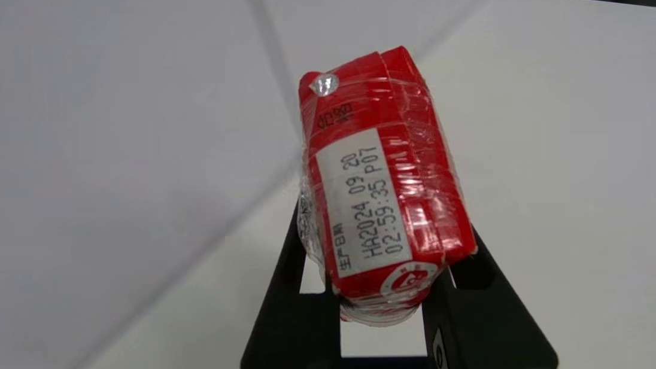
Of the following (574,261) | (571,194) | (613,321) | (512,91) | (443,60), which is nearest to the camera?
(613,321)

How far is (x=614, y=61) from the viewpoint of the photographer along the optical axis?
432 millimetres

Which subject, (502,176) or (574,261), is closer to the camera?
(574,261)

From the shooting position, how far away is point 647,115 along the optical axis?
0.369 meters

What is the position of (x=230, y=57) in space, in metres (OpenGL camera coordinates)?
(-0.079, 0.103, -0.317)

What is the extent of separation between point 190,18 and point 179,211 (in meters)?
0.155

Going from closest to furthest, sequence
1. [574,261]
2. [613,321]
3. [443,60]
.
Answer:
[613,321], [574,261], [443,60]

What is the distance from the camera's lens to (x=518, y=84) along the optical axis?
45.0cm

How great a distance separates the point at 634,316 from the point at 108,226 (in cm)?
38.7

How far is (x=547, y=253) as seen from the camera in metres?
0.302

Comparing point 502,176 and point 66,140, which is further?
point 502,176

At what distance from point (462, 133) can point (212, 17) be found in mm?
274

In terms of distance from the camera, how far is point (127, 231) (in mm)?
311

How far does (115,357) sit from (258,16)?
0.317m

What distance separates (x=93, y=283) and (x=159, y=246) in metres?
0.054

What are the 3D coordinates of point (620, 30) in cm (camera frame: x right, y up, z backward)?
(37.0, 19.4, -46.8)

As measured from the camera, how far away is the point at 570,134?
0.377 meters

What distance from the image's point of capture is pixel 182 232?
13.66 inches

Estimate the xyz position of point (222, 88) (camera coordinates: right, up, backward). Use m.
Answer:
(-0.086, 0.079, -0.323)

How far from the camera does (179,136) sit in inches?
12.31

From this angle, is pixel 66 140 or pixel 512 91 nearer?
pixel 66 140

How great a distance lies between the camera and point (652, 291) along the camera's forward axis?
26.3 centimetres

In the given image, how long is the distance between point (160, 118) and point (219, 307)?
172mm
